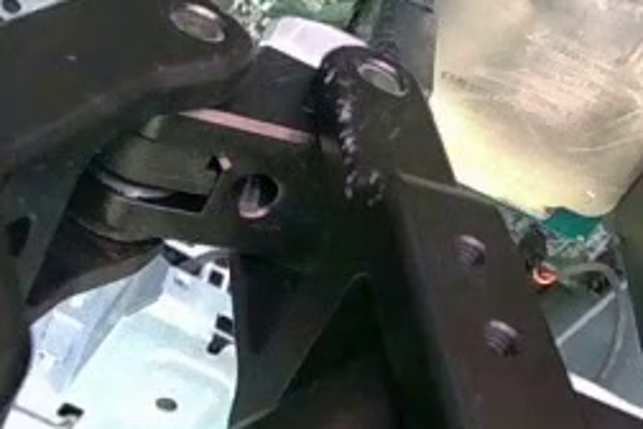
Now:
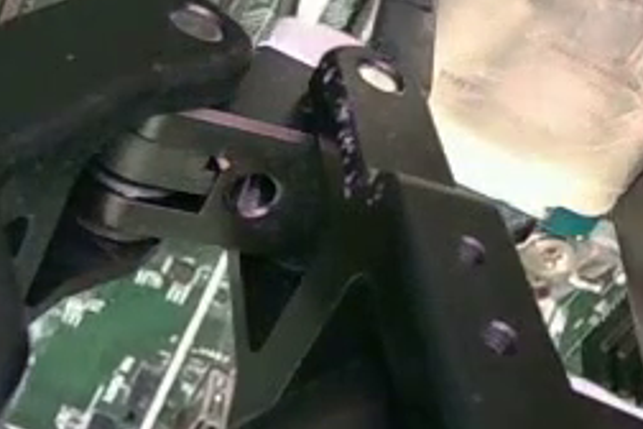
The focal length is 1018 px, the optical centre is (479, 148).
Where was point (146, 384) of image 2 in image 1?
hidden
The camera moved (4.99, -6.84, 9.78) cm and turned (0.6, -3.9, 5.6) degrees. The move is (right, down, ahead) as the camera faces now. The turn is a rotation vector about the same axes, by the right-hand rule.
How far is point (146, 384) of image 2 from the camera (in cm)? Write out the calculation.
Match in image 1: hidden, so can't triangulate
Depth by eye ≈ 21.3 cm
